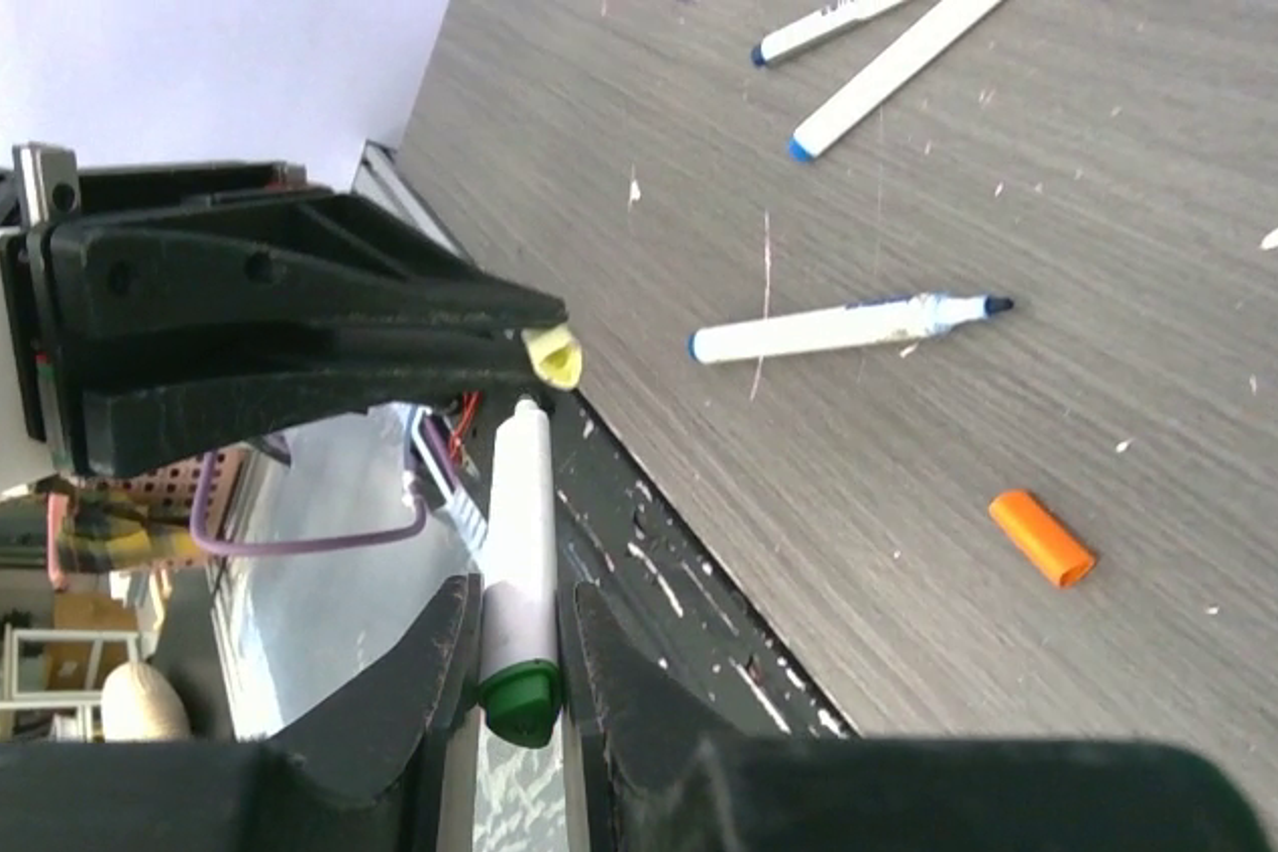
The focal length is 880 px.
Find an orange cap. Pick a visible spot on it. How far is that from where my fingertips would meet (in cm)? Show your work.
Where the fingertips would meet: at (518, 601), depth ≈ 14.9 cm
Orange cap: at (1060, 556), depth ≈ 24.7 cm
Ahead = object depth - fingertip depth = 24.7 - 14.9 = 9.8 cm
Right of the fingertips ≈ 15.3 cm
Down from the fingertips ≈ -0.1 cm
Total distance = √(ahead² + right² + down²) = √(9.8² + 15.3² + (-0.1)²) = 18.2 cm
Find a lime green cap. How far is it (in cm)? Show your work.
Position in the image: (519, 691)
Edges: (520, 665), (520, 746)
Span in the image = 746 - 665 = 81 px
Physical span ≈ 1.1 cm
Depth = focal length · physical span / span in the image = 880 · 1.1 / 81 = 12.0 cm
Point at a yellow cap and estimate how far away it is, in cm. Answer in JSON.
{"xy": [550, 344], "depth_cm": 23.1}
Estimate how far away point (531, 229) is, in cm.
52.2
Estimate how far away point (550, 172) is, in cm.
51.0
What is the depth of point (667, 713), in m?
0.087
